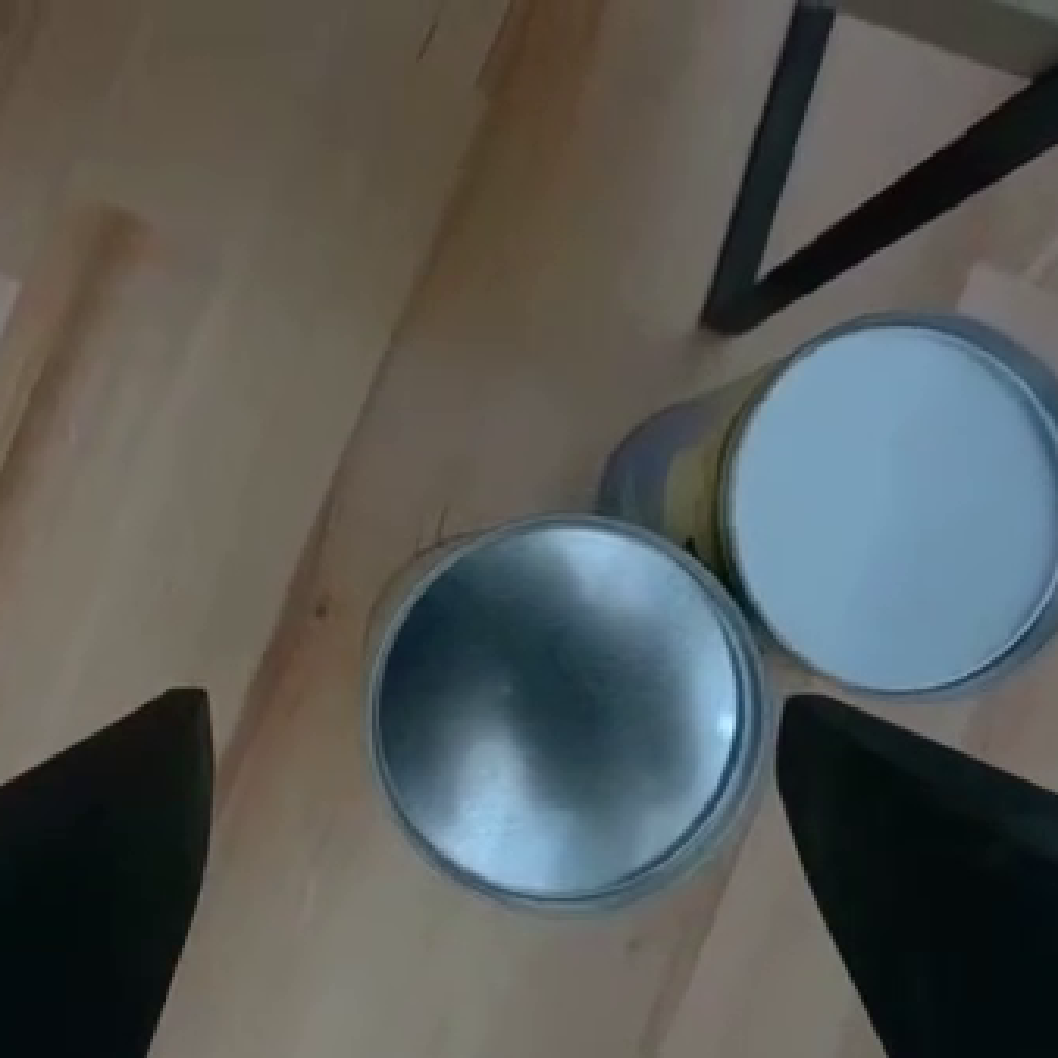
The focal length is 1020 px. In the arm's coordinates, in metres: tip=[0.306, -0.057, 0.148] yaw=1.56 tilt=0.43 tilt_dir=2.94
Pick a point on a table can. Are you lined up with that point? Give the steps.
Table can: pixel (558, 705)
Where the gripper would land: (452, 710)
Offset right in the picture ≈ 0.019 m
Offset up in the picture ≈ 0.000 m
Picture right, in the arm's axes = (cos(yaw), sin(yaw)) = (cos(1.56), sin(1.56)) = (0.011, 1.000)
Picture up, in the arm's axes = (-sin(yaw), cos(yaw)) = (-1.000, 0.011)
Move = offset right * picture right + offset up * picture up = 0.019 * (0.011, 1.000) + 0.000 * (-1.000, 0.011) = (0.000, 0.019) m
Target = tip + move = (0.306, -0.057) + (0.000, 0.019) = (0.306, -0.038) m
Length of the move = sqrt(0.000^2 + 0.019^2) = 0.019 m
Lined up (within 0.02 m)? 0.019 < 0.02, so yes
